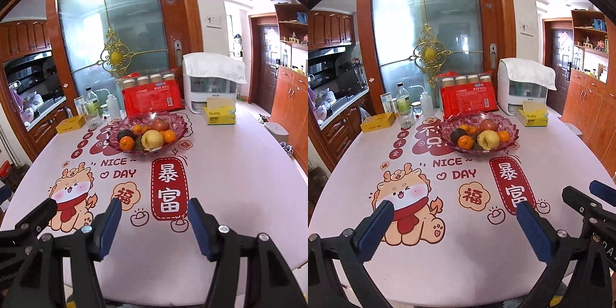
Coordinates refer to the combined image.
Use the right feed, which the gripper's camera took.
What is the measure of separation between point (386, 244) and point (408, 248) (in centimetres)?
5.7

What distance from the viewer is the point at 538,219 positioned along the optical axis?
8.0 cm

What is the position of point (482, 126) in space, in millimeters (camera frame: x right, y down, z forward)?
(75, -99, 523)

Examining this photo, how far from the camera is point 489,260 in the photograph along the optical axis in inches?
9.14

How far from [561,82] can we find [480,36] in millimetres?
2771

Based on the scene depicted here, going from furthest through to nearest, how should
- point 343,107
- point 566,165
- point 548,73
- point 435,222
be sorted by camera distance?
1. point 343,107
2. point 548,73
3. point 566,165
4. point 435,222

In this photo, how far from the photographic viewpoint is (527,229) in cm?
8.6

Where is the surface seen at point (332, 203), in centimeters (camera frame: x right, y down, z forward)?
(-42.9, 15.9, 32.1)

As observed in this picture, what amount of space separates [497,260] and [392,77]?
3.071 feet

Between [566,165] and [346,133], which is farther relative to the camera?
[346,133]

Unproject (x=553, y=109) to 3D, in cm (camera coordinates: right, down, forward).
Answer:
(210.5, -103.5, 276.3)

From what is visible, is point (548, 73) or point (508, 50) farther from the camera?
point (508, 50)

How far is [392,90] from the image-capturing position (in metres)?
0.74

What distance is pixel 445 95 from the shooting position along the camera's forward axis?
0.63 m

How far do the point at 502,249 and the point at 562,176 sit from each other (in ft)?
1.03

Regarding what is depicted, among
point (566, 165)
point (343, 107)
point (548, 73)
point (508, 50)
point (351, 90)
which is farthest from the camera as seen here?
point (351, 90)

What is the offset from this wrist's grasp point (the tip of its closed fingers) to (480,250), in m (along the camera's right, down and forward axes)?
(0.049, 0.156, 0.123)

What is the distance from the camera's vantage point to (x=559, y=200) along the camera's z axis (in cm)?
32.6

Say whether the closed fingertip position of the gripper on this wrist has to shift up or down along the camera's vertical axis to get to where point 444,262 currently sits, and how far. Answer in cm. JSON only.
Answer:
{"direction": "down", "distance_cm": 17.7}

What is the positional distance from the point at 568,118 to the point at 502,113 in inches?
74.38

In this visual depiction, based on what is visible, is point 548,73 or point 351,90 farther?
point 351,90

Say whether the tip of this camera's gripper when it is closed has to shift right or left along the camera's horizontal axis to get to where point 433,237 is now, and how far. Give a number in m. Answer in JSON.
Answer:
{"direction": "left", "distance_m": 0.053}

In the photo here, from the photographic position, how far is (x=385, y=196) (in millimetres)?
356

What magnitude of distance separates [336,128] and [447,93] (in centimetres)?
135.9

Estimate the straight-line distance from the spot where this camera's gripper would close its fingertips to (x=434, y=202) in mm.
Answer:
240

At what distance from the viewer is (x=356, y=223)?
0.28 meters

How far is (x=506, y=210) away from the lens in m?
0.32
